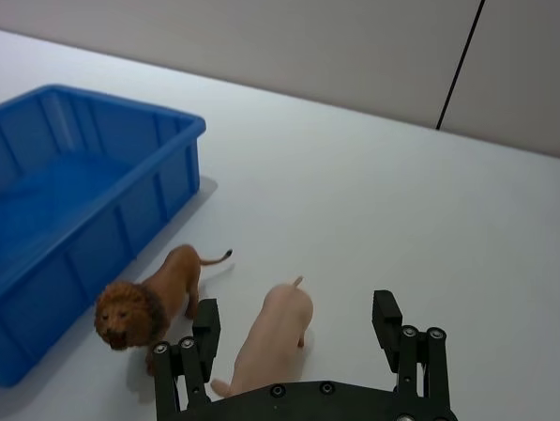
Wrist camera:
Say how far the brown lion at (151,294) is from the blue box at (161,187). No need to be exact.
Somewhere around 5 in.
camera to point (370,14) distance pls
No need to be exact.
Around 18 in.
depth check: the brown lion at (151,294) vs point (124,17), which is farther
The more distant is point (124,17).
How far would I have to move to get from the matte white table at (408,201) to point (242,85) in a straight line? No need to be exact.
Just about 13 in.
